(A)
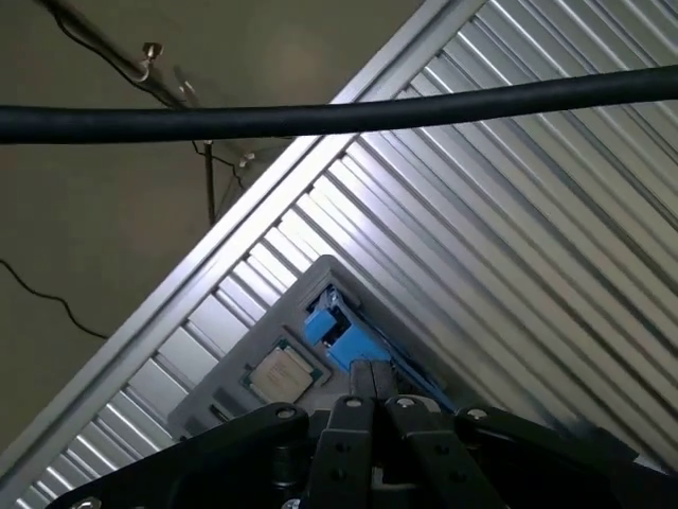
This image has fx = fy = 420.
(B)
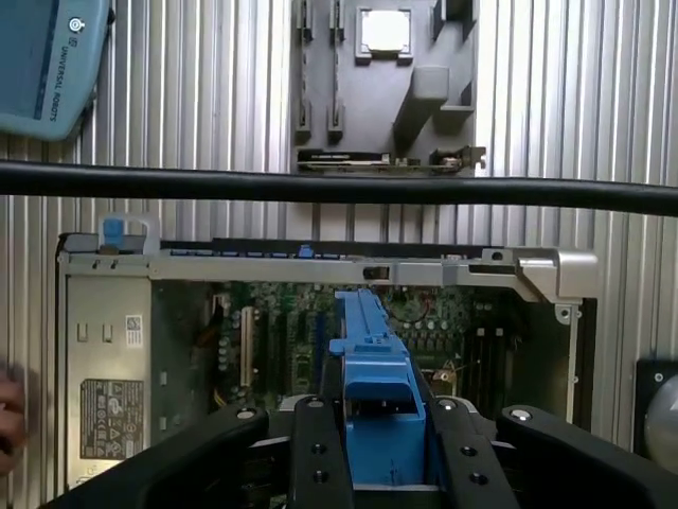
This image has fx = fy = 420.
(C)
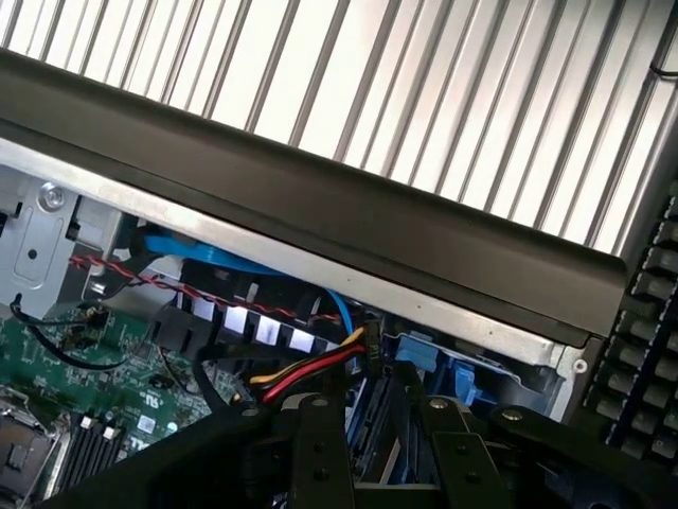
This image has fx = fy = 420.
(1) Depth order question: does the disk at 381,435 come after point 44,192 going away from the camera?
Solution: no
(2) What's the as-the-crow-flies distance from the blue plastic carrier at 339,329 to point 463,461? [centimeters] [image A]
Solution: About 12.9 cm apart.
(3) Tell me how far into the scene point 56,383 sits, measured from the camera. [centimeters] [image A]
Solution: Around 120.5 cm.
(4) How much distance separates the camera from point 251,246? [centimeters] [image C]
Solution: Point 251,246 sits about 16.6 cm away.
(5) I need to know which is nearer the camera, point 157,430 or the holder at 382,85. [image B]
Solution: Point 157,430.
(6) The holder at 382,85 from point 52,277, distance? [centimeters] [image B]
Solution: About 44.7 cm.
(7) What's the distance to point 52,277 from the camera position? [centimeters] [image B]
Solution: About 49.3 cm.
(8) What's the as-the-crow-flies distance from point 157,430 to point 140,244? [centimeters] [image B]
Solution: ~15.4 cm
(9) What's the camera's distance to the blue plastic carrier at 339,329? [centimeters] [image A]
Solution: Looks like 20.7 cm.
